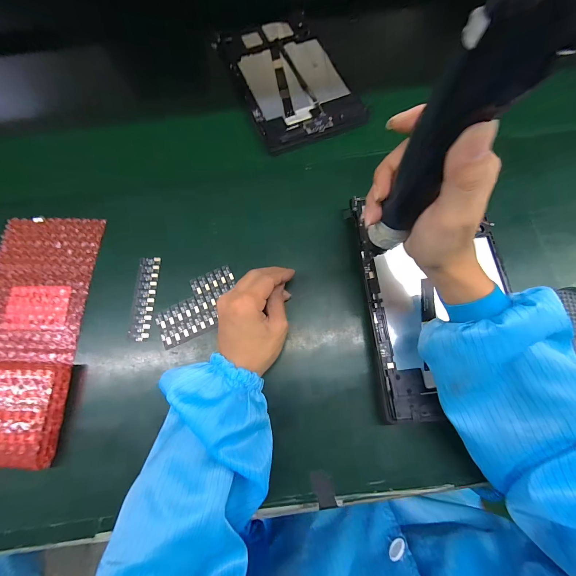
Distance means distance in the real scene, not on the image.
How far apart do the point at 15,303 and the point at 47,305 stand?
40 millimetres

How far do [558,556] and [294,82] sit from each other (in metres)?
0.584

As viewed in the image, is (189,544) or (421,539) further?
(421,539)

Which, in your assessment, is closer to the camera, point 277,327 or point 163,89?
point 277,327

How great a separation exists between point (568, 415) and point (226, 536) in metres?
0.281

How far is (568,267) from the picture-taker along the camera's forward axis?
342 millimetres

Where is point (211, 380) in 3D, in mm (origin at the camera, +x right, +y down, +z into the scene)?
(-69, 85, 265)

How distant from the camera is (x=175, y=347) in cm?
32.3

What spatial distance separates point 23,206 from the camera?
142.4 centimetres

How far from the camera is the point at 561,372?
21.3 centimetres

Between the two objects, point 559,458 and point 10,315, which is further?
point 10,315

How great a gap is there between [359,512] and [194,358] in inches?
10.27

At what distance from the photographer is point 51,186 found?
147.1cm

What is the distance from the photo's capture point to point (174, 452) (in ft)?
0.819

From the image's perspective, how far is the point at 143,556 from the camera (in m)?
0.216

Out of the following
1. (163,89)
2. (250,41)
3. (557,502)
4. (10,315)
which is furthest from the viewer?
(163,89)

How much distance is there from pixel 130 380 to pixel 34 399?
86 millimetres

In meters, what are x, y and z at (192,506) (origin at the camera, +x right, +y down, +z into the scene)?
(-0.077, 0.176, 0.233)

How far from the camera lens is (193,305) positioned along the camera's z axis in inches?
13.19

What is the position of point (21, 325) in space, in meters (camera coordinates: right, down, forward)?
(-0.303, 0.043, 0.330)

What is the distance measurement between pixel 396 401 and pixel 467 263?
14.6 centimetres

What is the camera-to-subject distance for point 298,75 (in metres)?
0.428

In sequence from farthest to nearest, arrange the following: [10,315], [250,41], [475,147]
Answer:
[250,41] → [10,315] → [475,147]
